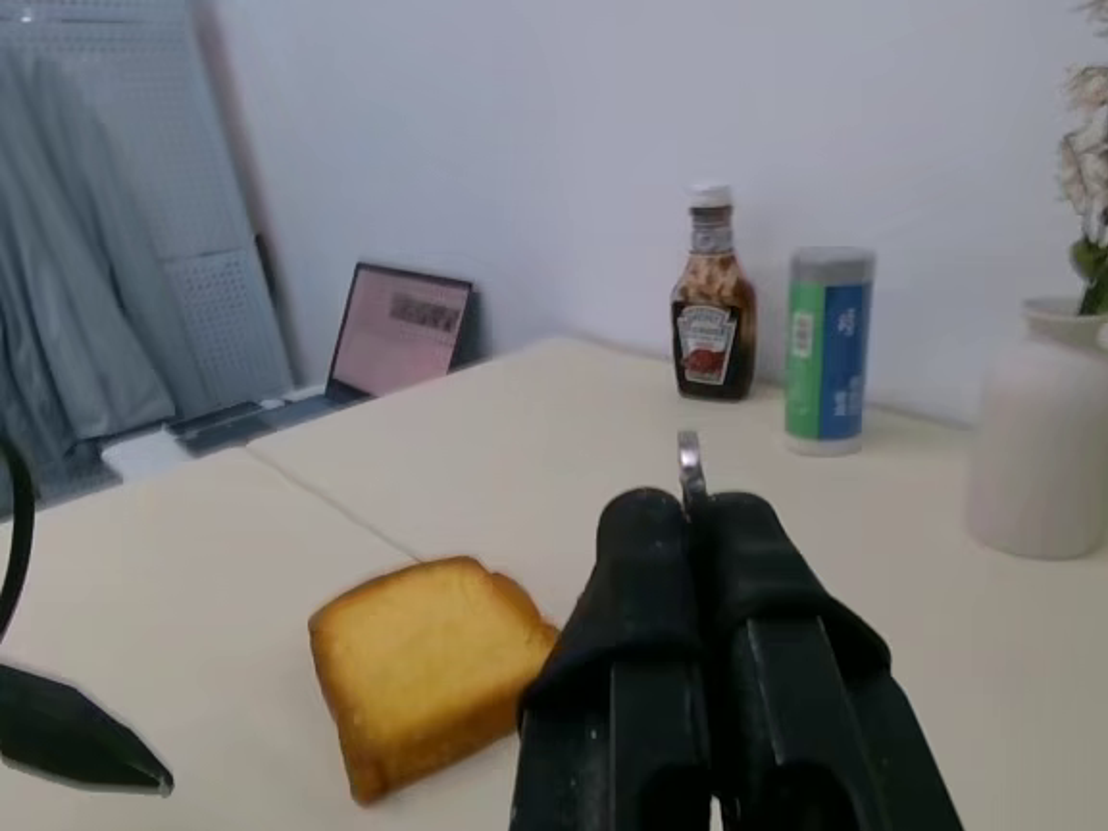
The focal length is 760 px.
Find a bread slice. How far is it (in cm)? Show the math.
Pixel: (429, 653)
Edge pixels: (331, 711), (537, 611)
Size in pixels = sqrt((537 - 331)^2 + (711 - 611)^2) = 229 px
Actual size: about 10.3 cm
Depth = focal length * actual size / size in pixels = 760 * 10.3 / 229 = 34.2 cm
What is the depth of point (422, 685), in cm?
33.6
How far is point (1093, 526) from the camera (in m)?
0.42
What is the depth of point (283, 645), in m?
0.40
